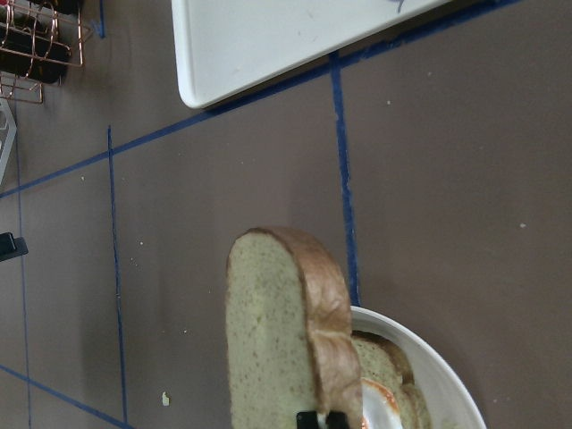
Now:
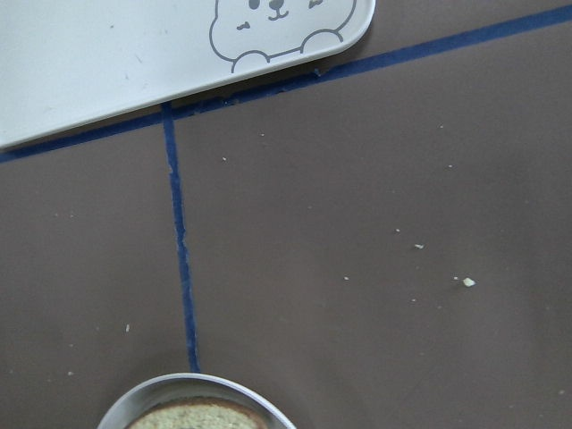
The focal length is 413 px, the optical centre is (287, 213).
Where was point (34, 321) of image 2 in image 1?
[226, 252]
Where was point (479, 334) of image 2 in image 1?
out of view
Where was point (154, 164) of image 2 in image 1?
[322, 113]
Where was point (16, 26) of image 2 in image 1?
[211, 1]
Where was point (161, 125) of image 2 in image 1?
[329, 75]
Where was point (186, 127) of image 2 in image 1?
[351, 74]
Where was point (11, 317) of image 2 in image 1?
[210, 248]
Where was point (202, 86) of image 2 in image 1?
[368, 31]
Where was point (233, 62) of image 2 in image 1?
[400, 2]
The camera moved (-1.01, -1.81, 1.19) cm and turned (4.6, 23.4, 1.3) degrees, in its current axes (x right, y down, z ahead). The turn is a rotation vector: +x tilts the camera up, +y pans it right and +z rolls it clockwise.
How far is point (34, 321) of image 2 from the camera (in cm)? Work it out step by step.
Same point in image 1: (226, 252)
Lens distortion: small
Without the rotation = (226, 252) rotated by (-4.6, -23.4, -1.3) degrees = (30, 299)
Disparity in y = 299 - 321 = -22 px
Pixels from centre = 299 - 213 = 86 px
Depth = (focal length × move down - pixels from centre × move ahead) / disparity = (413 × (-1.81) - 86 × 1.19) / (-22) = (-747.53 - 102.34) / (-22) = -849.87 / (-22) = 38.6 cm
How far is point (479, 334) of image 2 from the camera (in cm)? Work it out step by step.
Same point in image 1: out of view, so can't triangulate
Depth ≈ 27.4 cm
